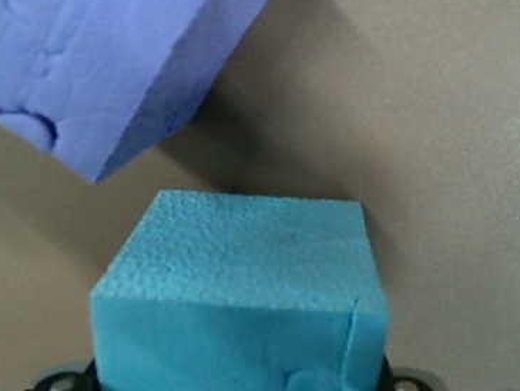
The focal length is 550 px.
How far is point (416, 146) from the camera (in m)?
0.16
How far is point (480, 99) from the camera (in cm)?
15.1
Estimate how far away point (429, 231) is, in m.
0.16
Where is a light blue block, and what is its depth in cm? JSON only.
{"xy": [240, 307], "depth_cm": 10.8}
